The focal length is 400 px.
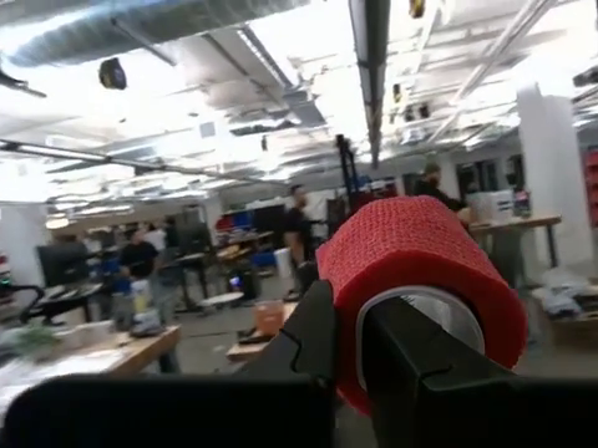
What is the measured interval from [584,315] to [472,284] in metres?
3.63

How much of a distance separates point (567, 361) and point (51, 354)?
3.23 meters

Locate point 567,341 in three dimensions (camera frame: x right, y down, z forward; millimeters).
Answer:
(2072, 909, 3016)

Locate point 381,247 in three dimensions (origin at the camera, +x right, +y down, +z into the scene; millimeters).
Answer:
(19, 5, 92)

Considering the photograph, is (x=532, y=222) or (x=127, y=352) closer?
(x=127, y=352)

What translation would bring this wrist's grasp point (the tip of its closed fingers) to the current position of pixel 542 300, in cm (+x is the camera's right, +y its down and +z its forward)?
(192.6, 59.1, 301.9)

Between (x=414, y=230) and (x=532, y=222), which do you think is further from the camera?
(x=532, y=222)

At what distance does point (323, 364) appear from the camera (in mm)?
61

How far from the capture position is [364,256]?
0.307ft

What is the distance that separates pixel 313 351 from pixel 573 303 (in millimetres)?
3710

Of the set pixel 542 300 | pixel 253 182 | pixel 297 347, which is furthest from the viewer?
pixel 253 182

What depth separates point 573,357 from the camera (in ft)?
9.41

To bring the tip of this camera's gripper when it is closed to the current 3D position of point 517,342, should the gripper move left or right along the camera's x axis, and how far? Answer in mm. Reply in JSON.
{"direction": "right", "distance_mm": 36}

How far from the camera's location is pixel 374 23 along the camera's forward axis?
2.17m

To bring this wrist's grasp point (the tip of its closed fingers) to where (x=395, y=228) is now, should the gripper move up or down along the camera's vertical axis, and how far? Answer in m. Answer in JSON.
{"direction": "up", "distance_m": 0.019}

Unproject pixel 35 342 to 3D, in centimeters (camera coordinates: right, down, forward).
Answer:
(-109.5, 49.5, 169.0)

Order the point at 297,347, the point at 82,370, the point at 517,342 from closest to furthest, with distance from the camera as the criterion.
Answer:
the point at 297,347
the point at 517,342
the point at 82,370

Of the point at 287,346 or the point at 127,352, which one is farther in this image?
the point at 127,352

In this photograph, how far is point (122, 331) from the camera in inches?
74.21

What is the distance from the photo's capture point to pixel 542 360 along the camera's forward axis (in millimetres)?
2931

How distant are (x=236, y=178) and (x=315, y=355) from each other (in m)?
5.67

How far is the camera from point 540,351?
120.70 inches

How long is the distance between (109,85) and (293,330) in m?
4.19

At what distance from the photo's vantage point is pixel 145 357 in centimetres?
156.2

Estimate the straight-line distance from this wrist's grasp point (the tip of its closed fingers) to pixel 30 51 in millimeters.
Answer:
3289

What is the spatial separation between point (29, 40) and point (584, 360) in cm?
430.6

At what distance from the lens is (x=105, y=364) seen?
145.8 cm
